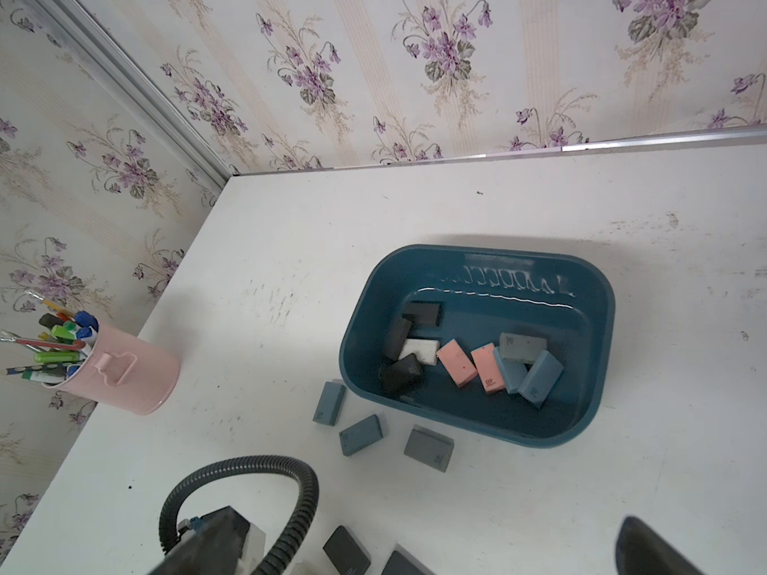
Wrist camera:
the blue eraser at pixel (545,372) left-right relation to gripper: right
the grey-blue eraser at pixel (360,435) left-right relation to gripper: left
the dark eraser at pixel (345,553) left-right relation to gripper: left
